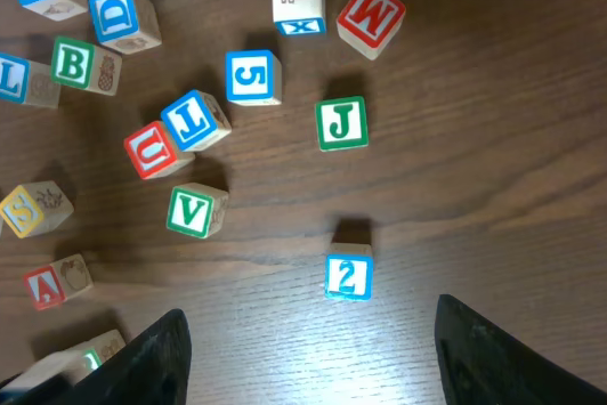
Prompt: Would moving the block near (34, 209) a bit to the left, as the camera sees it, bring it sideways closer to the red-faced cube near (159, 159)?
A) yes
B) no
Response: B)

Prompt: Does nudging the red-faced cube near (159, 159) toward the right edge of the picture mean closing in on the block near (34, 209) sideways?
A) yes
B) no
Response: B)

